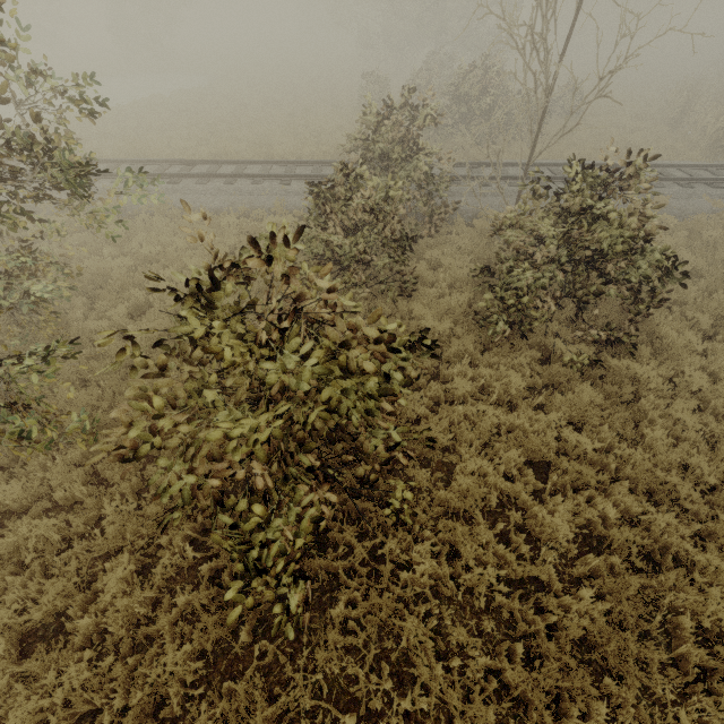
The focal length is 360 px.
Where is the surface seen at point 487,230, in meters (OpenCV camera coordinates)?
(3.75, -3.96, 10.87)

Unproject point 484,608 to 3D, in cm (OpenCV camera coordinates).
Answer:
(153, 307, 452)

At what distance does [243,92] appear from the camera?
2692 centimetres

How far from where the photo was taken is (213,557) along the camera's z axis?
16.1ft

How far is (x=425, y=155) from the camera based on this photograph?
942 centimetres

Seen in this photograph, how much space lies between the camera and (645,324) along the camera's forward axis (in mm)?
7738

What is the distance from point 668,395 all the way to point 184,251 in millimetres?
11921

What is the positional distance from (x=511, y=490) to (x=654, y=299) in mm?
4465

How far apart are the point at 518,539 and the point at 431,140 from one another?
18112 millimetres

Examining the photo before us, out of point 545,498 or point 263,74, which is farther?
point 263,74

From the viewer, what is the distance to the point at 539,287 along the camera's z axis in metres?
6.70

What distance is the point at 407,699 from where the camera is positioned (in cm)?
366

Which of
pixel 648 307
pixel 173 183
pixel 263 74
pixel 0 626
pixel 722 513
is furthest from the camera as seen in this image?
pixel 263 74

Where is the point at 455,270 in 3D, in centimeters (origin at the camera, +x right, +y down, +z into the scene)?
(237, -231, 920)

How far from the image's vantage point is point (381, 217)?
21.9 ft

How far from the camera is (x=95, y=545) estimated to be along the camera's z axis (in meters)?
4.91

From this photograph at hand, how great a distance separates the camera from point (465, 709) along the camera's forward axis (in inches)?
145

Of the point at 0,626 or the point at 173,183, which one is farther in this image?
the point at 173,183

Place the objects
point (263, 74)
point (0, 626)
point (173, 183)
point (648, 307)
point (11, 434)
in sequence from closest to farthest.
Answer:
point (11, 434), point (0, 626), point (648, 307), point (173, 183), point (263, 74)

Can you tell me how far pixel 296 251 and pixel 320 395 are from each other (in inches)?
50.1

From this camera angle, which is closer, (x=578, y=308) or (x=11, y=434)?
(x=11, y=434)
